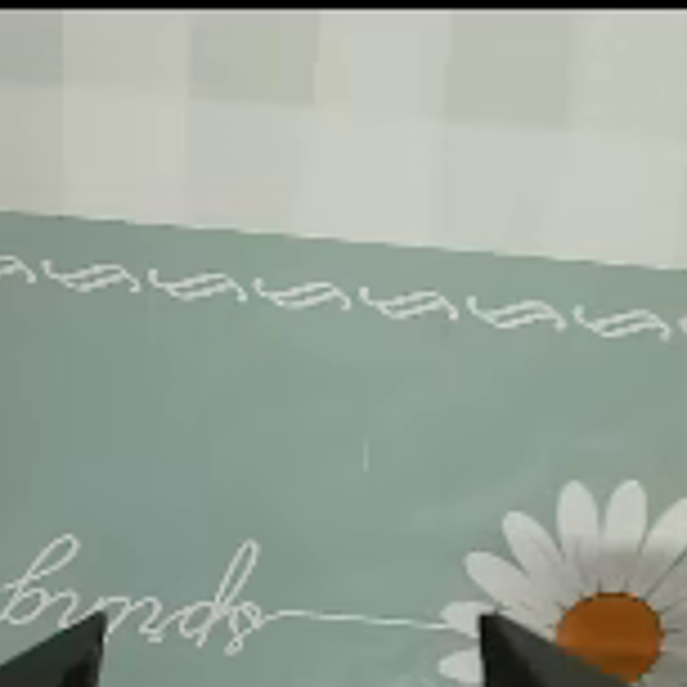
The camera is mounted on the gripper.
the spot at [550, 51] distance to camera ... 335 mm.
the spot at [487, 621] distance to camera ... 190 mm.
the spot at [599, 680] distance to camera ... 158 mm.
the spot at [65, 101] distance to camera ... 335 mm.
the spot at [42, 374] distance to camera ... 351 mm.
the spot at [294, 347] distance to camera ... 351 mm.
